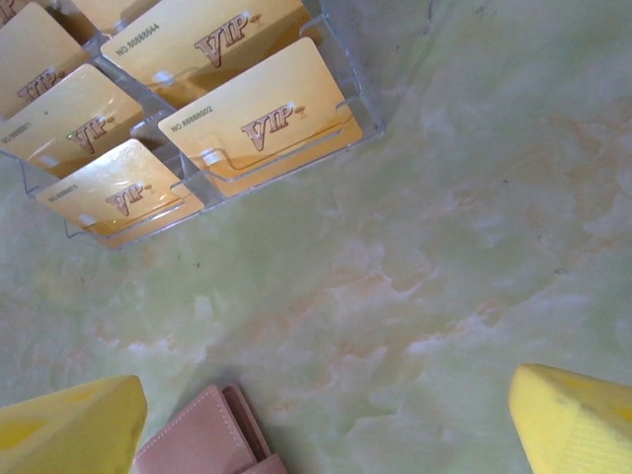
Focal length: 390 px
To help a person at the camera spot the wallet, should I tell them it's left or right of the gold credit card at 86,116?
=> right
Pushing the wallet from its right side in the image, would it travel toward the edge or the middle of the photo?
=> the edge
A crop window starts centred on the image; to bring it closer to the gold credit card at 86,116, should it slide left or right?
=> left
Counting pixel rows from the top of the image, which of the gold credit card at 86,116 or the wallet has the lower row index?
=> the gold credit card
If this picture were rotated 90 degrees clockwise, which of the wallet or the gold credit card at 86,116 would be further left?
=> the wallet
